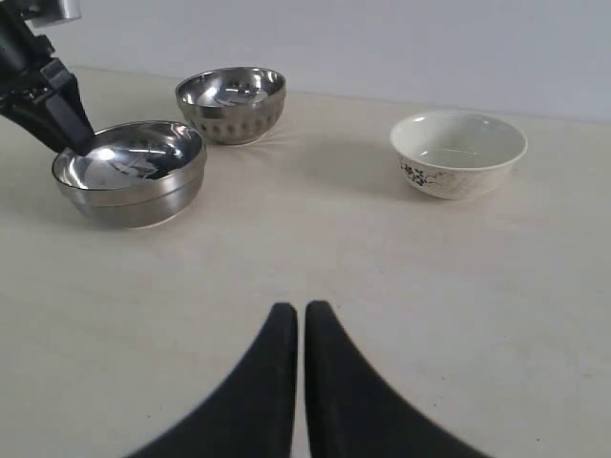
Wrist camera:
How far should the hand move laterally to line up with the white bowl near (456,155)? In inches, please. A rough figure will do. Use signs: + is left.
-7

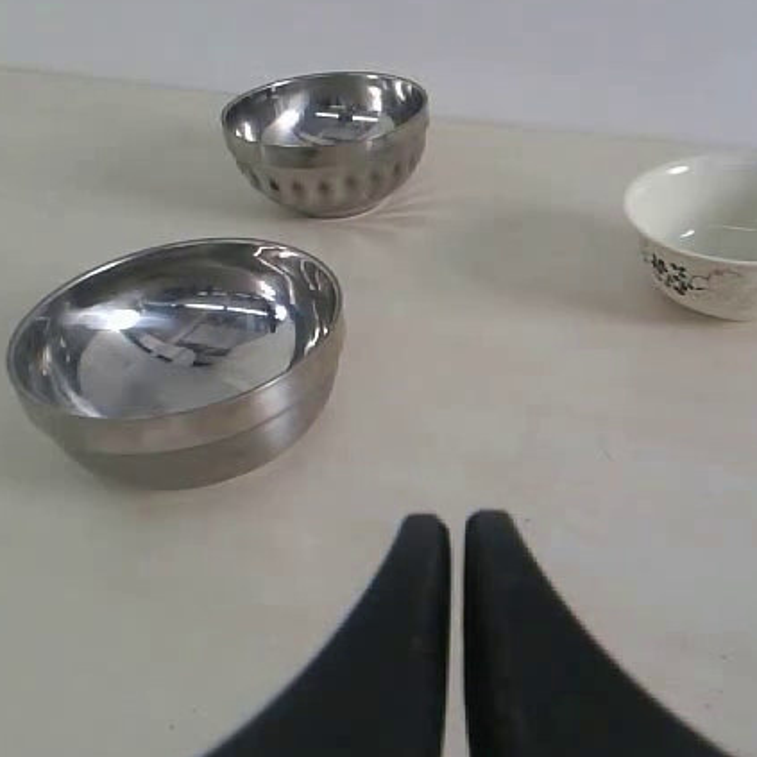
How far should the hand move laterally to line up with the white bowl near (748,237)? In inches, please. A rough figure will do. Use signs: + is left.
-7

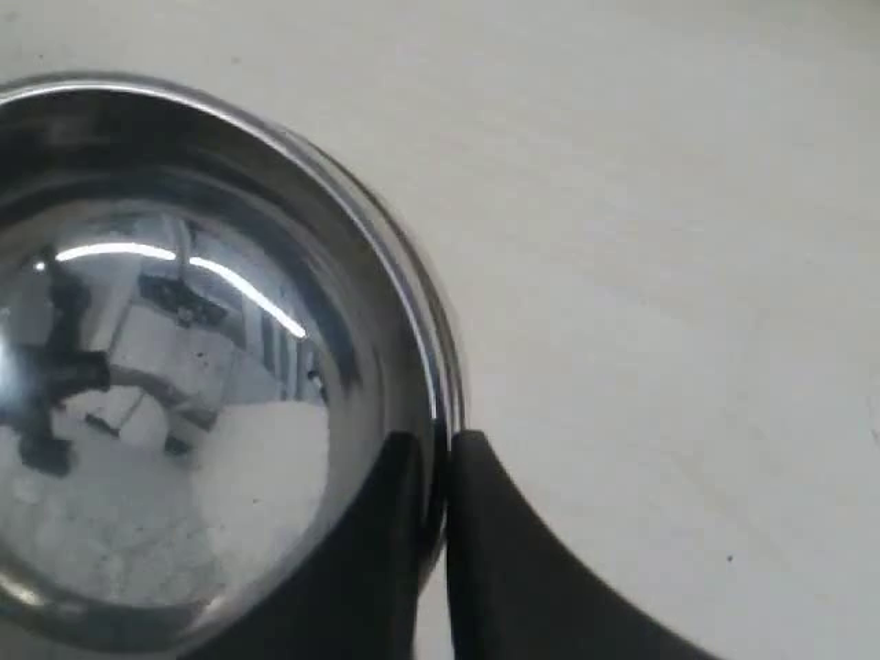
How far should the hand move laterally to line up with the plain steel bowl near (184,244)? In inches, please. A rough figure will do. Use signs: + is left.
2

